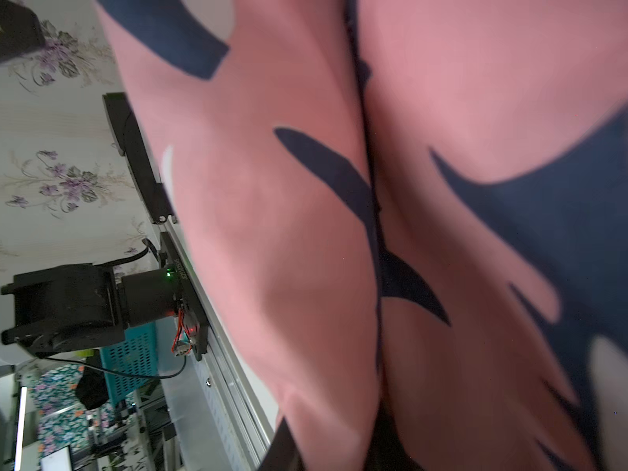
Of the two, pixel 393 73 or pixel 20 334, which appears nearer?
pixel 393 73

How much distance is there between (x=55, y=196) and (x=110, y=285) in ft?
1.115

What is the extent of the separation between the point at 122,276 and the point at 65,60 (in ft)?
1.168

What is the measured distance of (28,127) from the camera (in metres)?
0.468

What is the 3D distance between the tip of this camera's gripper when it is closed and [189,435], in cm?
52.4

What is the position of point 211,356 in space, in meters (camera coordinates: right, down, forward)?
(-0.117, 0.131, 0.311)

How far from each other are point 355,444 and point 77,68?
643mm

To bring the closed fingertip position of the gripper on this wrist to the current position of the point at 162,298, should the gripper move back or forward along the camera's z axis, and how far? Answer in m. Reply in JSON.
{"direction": "forward", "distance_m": 0.256}

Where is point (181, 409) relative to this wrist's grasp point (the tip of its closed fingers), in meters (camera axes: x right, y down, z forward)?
(-0.245, 0.246, 0.401)

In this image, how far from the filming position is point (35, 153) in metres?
0.487

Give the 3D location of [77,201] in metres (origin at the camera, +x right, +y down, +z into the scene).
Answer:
(-0.468, -0.063, 0.552)

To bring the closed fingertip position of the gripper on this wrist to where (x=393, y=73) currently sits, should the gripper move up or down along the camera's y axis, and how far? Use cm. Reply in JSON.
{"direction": "up", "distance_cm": 8.4}

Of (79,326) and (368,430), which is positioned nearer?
(368,430)

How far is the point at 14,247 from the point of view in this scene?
536 millimetres

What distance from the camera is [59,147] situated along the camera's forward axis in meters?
0.500

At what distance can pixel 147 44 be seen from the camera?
2.30 inches

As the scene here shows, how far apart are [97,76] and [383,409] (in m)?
0.639

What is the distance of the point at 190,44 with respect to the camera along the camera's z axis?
0.057 m

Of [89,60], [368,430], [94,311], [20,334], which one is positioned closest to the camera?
[368,430]

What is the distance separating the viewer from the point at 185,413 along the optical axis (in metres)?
0.476

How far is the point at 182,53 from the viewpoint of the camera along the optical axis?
0.058 metres

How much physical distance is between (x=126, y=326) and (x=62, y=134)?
0.376m

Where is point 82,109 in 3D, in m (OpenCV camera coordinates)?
(-0.407, -0.207, 0.490)

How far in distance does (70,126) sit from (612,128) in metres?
0.679

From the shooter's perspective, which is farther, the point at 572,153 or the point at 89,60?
the point at 89,60

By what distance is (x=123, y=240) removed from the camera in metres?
0.630

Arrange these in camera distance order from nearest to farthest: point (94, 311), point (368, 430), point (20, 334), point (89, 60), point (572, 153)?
point (572, 153) → point (368, 430) → point (20, 334) → point (94, 311) → point (89, 60)
